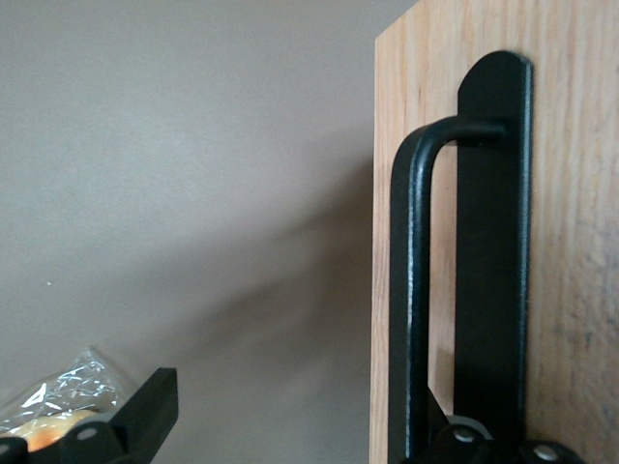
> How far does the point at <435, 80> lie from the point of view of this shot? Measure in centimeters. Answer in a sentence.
The range from the camera to the point at <435, 80> is 13.3 cm.
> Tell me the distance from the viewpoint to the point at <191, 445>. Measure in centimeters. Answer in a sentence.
Along the camera's viewing axis, the point at <191, 445> is 34.0 cm out.
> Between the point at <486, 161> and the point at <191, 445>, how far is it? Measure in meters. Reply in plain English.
Straight-line distance, the point at <191, 445> to the point at <486, 161>: 0.352 m.
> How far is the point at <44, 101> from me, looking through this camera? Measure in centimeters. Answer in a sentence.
The z-distance from the camera to the point at <44, 101> is 28.5 cm.
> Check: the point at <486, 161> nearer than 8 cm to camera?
no
